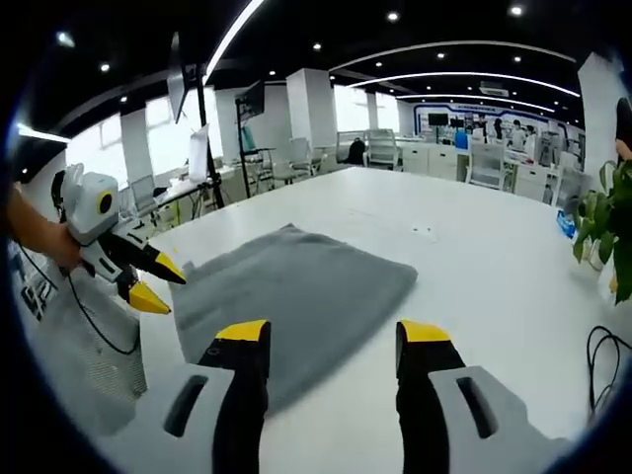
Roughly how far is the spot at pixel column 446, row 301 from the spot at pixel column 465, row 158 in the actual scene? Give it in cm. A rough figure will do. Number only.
266
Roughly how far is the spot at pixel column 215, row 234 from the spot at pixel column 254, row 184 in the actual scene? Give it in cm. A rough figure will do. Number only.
195
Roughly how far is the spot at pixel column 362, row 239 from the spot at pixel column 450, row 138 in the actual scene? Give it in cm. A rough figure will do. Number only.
589
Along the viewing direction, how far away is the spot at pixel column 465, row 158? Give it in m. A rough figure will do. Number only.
2.13
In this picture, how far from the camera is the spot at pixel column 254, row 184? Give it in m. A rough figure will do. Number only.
2.36
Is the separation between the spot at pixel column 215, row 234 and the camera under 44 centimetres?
nope
